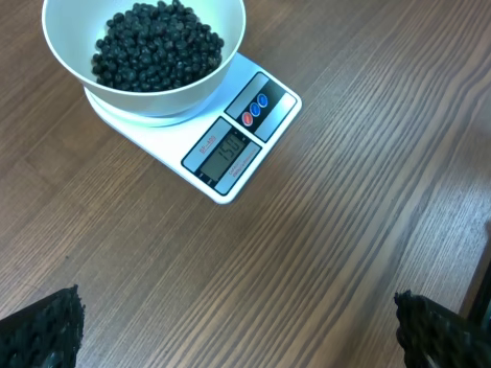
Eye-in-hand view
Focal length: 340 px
How much up-down offset separates the bowl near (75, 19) from the TCP's approach line in the tool frame, in cm? Positive means down. Answer: -7.7
If the hand keeps moving straight where it points, how far until the fingertips are level with the display near (227, 153), in cm? Answer: 25.2
I'm aiming for the display near (227, 153): left or right from here? Answer: left
Give me the side offset to the bowl, measured from the fingertips. [cm] Count right as positive. Answer: -15.8
Report the distance the bowl lies ahead of the fingertips along the gripper's heading. [cm] Answer: 27.3
